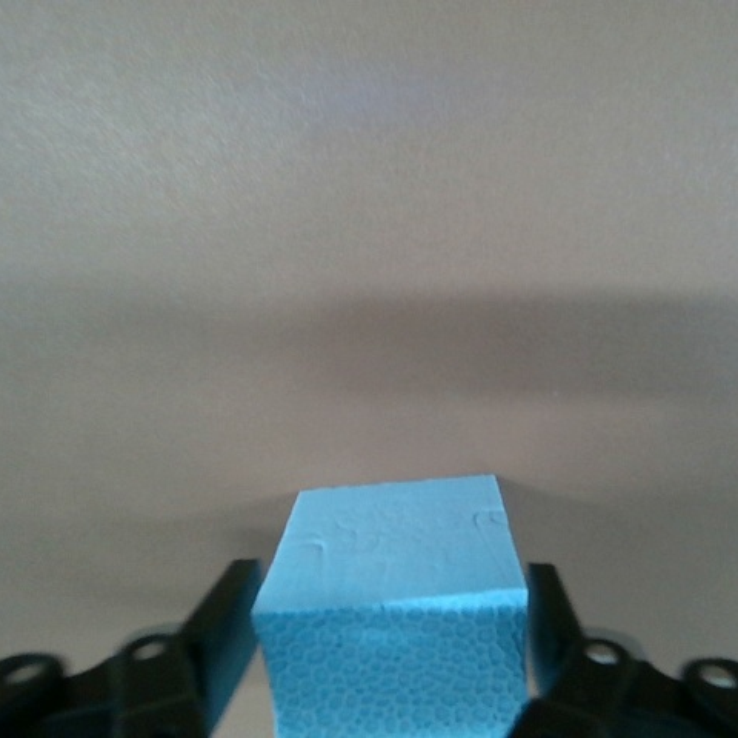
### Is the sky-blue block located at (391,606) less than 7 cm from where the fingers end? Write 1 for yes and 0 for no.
1

